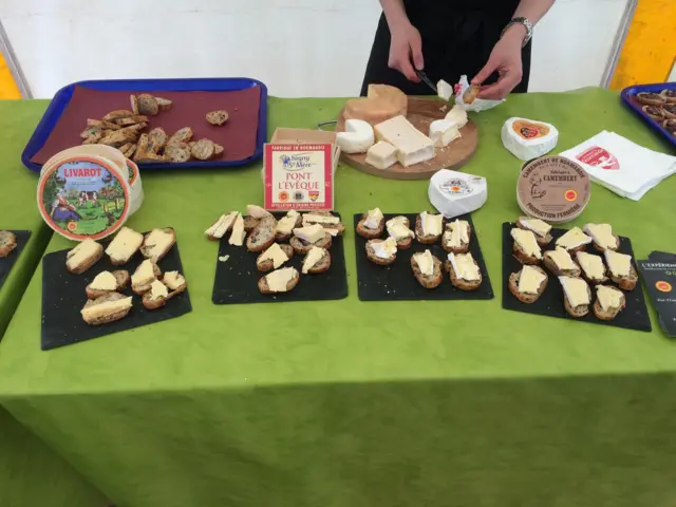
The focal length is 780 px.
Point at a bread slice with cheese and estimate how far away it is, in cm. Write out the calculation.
Pixel: (107, 308)
Endpoints: (82, 316), (131, 301)
Span in pixels = √((131 − 82)² + (316 − 301)²) = 51 px
Physical span ≈ 6.9 cm
Depth = focal length × physical span / span in pixels = 780 × 6.9 / 51 = 105.5 cm
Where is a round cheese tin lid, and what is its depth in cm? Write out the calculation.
Pixel: (83, 196)
Endpoints: (38, 189), (130, 205)
Span in pixels = √((130 − 38)² + (205 − 189)²) = 93 px
Physical span ≈ 13.8 cm
Depth = focal length × physical span / span in pixels = 780 × 13.8 / 93 = 115.7 cm
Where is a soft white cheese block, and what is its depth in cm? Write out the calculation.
Pixel: (456, 192)
Endpoints: (428, 191), (487, 193)
Span in pixels = √((487 − 428)² + (193 − 191)²) = 59 px
Physical span ≈ 9.2 cm
Depth = focal length × physical span / span in pixels = 780 × 9.2 / 59 = 121.6 cm
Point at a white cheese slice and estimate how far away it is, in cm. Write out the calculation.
Pixel: (406, 141)
Endpoints: (381, 123), (430, 158)
Span in pixels = √((430 − 381)² + (158 − 123)²) = 60 px
Physical span ≈ 10.0 cm
Depth = focal length × physical span / span in pixels = 780 × 10.0 / 60 = 130.0 cm
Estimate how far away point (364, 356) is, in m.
1.019
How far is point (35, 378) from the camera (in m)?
0.995
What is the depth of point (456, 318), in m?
1.058
